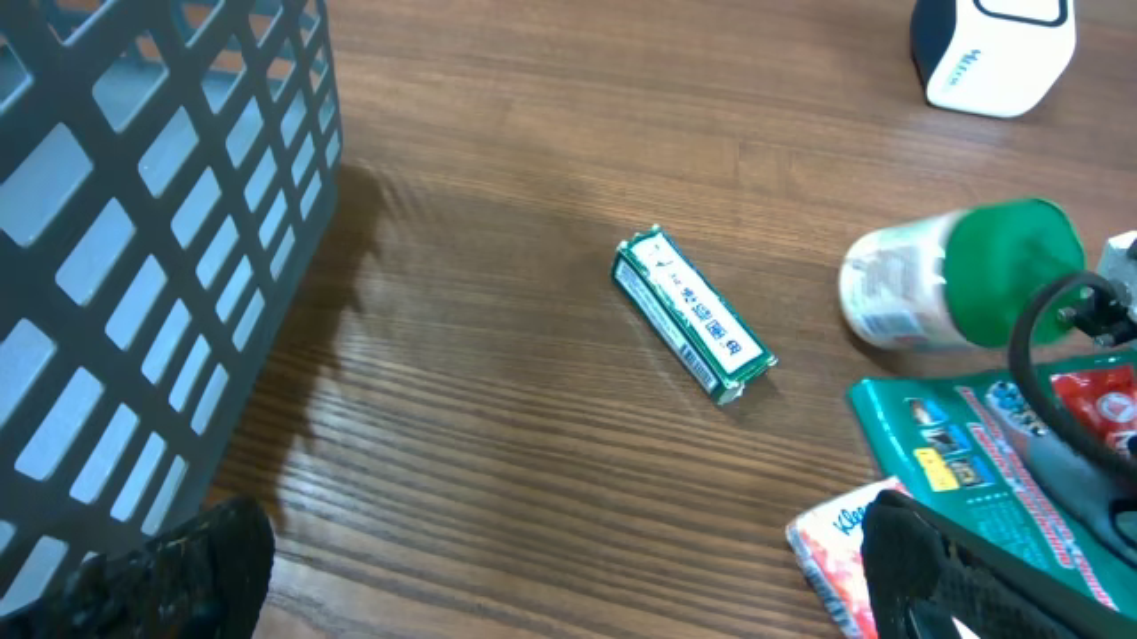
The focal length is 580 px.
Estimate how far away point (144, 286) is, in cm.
17.6
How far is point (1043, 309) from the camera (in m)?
0.24
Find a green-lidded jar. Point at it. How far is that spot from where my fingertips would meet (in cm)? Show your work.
Where the fingertips would meet: pixel (565, 524), depth: about 9.5 cm
Green-lidded jar: pixel (946, 274), depth: about 25.7 cm
Ahead = object depth - fingertip depth = 25.7 - 9.5 = 16.2 cm
Right of the fingertips: about 17.0 cm
Down from the fingertips: about -5.5 cm
Distance = sqrt(ahead^2 + right^2 + down^2) = sqrt(16.2^2 + 17.0^2 + (-5.5)^2) = 24.1 cm
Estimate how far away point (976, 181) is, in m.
0.41
